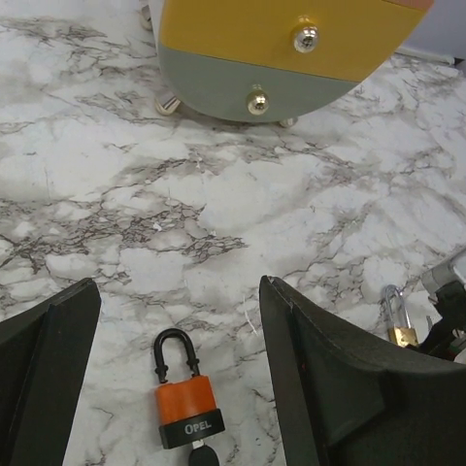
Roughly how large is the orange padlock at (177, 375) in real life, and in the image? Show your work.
Physical span: about 8.2 cm
Edge pixels: (165, 331), (195, 440)
Span in pixels = sqrt((195 - 165)^2 + (440 - 331)^2) = 113 px
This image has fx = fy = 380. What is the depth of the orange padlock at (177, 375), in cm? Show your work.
Distance = focal length * physical span / span in pixels = 380 * 8.2 / 113 = 27.6 cm
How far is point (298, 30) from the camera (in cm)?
30.3
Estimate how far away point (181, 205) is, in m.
0.365
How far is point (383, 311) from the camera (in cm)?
40.5
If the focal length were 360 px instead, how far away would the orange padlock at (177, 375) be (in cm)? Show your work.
Distance = focal length * physical span / span in pixels = 360 * 8.2 / 113 = 26.1 cm
